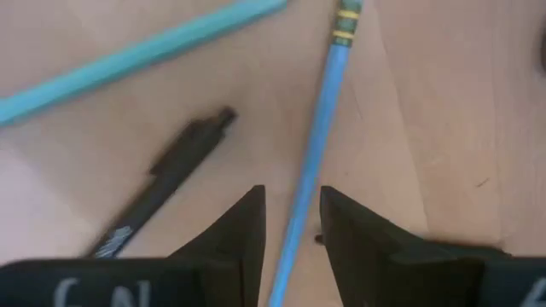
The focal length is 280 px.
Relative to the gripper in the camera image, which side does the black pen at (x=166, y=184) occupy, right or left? left
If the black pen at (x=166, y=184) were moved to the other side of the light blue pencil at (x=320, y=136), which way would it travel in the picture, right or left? right
